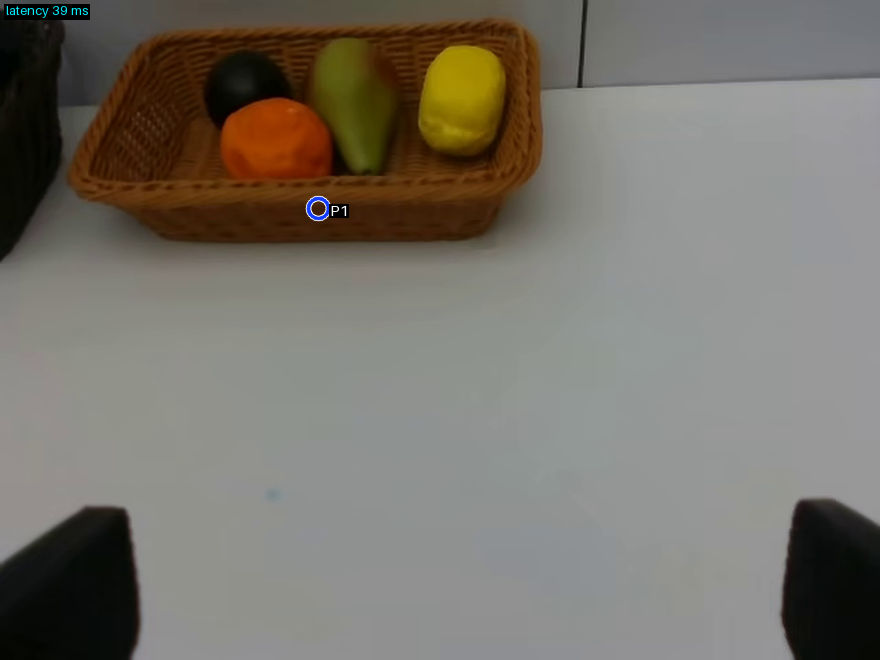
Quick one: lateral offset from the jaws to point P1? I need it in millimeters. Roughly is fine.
77 left
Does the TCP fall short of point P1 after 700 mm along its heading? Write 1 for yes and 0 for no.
0
